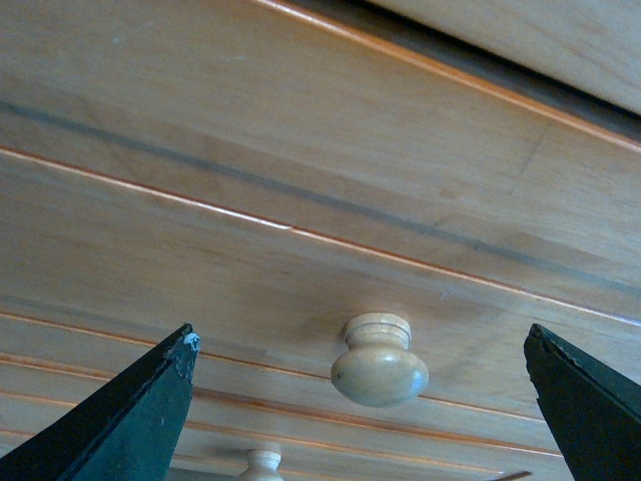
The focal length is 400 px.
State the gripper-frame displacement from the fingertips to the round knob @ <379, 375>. 0.6cm to the right / 0.7cm down / 0.7cm back
